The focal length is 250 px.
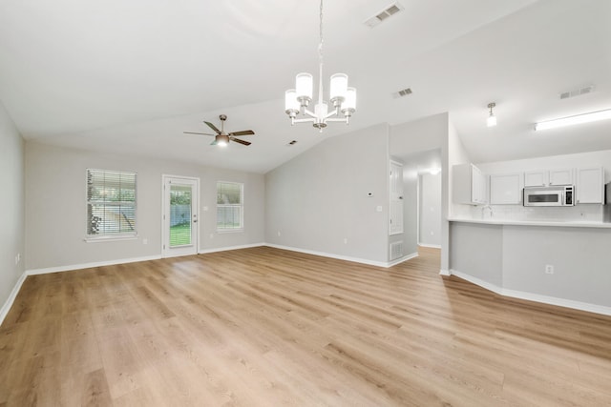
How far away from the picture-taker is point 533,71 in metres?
3.30

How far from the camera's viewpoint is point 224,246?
728 cm

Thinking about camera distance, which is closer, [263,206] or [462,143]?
[462,143]

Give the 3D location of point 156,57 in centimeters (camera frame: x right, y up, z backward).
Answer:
(-132, 129, -217)

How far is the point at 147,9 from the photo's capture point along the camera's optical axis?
1678mm

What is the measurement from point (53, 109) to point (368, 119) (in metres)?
4.98

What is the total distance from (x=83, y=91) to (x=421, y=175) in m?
8.51

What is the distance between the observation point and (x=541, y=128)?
175 inches

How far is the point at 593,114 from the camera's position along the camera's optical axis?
3996mm

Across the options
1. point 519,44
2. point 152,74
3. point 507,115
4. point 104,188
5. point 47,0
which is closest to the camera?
point 47,0

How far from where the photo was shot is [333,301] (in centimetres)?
332

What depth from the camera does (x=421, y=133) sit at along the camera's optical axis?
4938 millimetres

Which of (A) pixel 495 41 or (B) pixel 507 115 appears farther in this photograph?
(B) pixel 507 115

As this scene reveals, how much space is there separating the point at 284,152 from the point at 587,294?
20.0 ft

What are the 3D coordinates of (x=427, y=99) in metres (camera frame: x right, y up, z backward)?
(2.07, 1.77, -4.19)

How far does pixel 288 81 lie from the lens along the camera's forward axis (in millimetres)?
2965

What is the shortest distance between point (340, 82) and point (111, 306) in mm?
3773

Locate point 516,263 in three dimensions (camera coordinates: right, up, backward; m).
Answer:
(2.98, -0.85, -3.48)

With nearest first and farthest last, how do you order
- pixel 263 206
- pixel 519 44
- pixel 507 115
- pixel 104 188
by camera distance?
pixel 519 44 → pixel 507 115 → pixel 104 188 → pixel 263 206

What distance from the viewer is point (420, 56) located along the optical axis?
10.4 feet

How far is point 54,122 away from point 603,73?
7.50 meters

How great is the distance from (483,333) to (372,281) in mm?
1866

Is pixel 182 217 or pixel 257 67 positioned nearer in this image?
pixel 257 67
